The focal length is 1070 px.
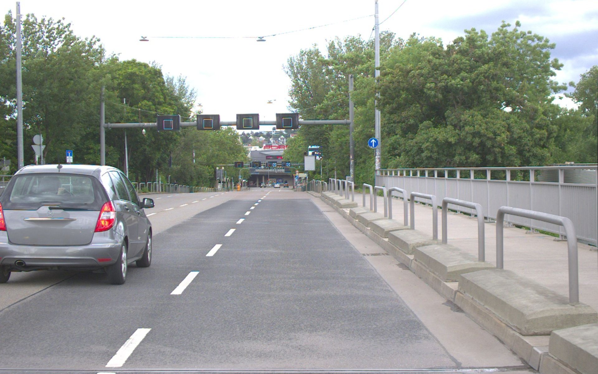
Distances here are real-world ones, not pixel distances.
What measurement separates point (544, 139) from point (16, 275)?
39.6 metres

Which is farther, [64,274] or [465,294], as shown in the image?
[64,274]

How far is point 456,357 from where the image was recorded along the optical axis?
8.74 metres

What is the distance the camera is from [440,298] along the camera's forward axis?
41.9 feet

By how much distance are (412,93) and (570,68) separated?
71.5 feet

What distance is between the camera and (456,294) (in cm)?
1242

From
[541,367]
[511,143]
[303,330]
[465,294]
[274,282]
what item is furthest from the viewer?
[511,143]

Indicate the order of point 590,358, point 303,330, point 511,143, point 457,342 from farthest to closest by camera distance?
point 511,143 > point 303,330 > point 457,342 > point 590,358

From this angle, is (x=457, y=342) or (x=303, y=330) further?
(x=303, y=330)

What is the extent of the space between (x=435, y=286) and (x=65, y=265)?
15.5 feet

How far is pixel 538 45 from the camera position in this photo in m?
75.5

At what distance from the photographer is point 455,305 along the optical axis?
12044 mm

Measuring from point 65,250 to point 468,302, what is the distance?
190 inches

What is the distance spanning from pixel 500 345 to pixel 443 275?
4.53 metres

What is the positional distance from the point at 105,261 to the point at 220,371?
495 cm

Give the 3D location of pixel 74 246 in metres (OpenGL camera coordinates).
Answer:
(-2.66, -0.75, -12.77)

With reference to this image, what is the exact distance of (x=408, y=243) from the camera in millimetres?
18319

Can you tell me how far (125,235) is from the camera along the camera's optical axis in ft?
43.3

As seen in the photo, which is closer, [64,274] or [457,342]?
[457,342]

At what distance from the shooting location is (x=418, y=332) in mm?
10010

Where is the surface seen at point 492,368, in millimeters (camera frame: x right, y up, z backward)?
(1523, -1433, -8309)

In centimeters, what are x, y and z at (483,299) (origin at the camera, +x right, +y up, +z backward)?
(190, -118, -1090)

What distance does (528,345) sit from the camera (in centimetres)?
862
